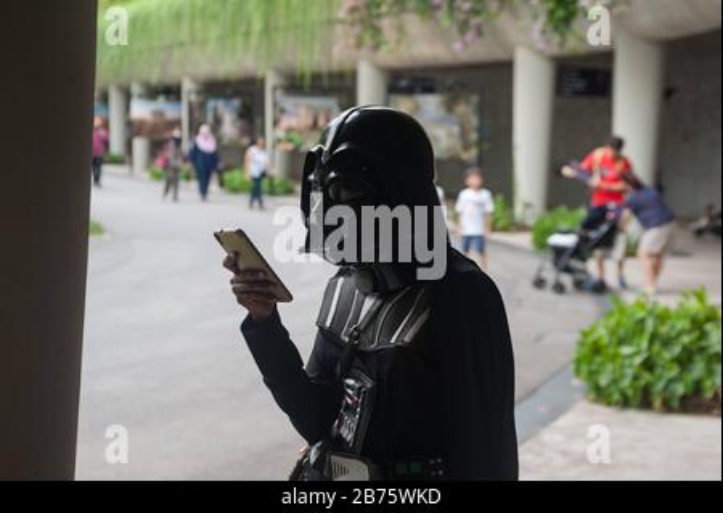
> narrower than 0.1 metres, the black darth vader helmet? Reply YES or NO.
NO.
> Before I go further, how long is the smartphone seen at (251, 259)? (in m) Roughly is fine.
0.2 metres.
> How broad is the person in black jacket seen at (388, 325)? (in m) Roughly is fine.
0.5 metres.
